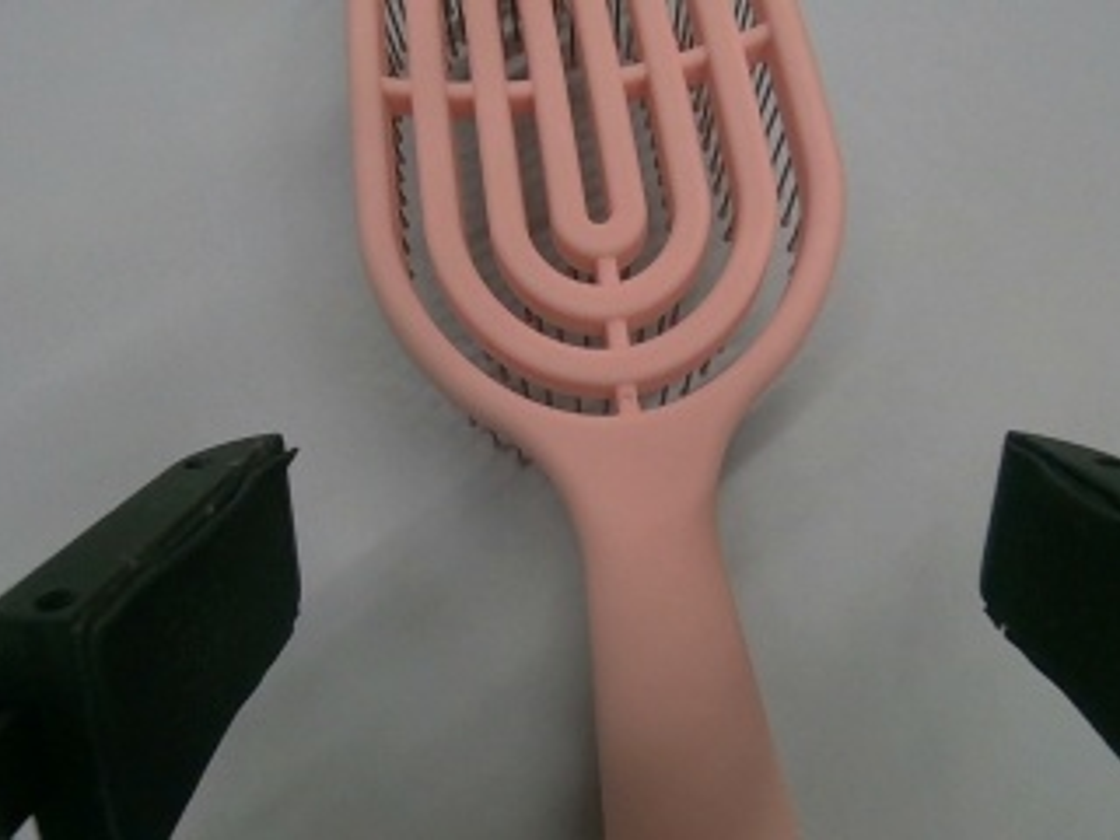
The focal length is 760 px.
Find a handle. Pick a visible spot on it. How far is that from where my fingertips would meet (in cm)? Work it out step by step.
Where the fingertips would meet: at (625, 470), depth ≈ 11.4 cm
Handle: at (691, 771), depth ≈ 9.8 cm
Ahead = object depth − fingertip depth = 9.8 − 11.4 = -1.6 cm
Right of the fingertips ≈ 0.7 cm
Down from the fingertips ≈ 3.8 cm
Straight-line distance = √(ahead² + right² + down²) = √((-1.6)² + 0.7² + 3.8²) = 4.2 cm
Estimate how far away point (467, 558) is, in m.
0.129
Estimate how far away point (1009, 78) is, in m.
0.173
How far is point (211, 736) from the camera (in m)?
0.072
